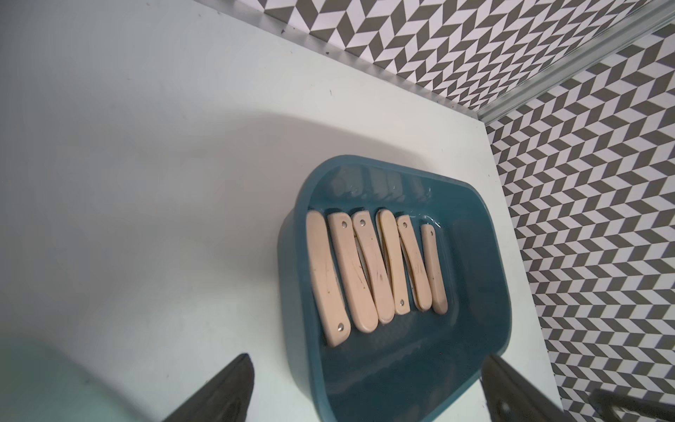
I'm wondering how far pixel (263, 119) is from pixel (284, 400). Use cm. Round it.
Around 20 cm
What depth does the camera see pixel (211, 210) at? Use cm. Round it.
Around 16 cm
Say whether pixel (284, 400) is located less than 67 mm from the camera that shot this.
No
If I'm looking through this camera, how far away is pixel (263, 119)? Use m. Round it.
Around 0.20 m
